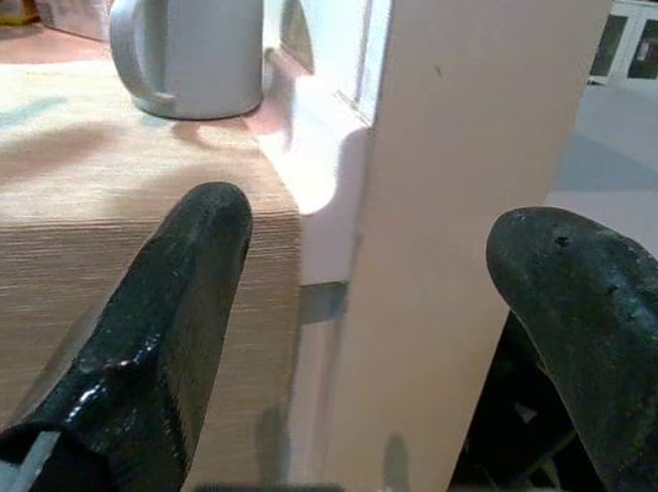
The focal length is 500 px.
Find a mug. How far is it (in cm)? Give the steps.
Location: (185, 14)
Edge pixels: (110, 36), (260, 38)
Size in pixels = √((260 - 110)² + (38 - 36)²) = 150 px
True size ≈ 7.8 cm
Distance from the camera = focal length × true size / size in pixels = 500 × 7.8 / 150 = 26.0 cm
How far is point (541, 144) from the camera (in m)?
0.218
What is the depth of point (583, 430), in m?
0.074
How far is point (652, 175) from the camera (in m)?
0.524
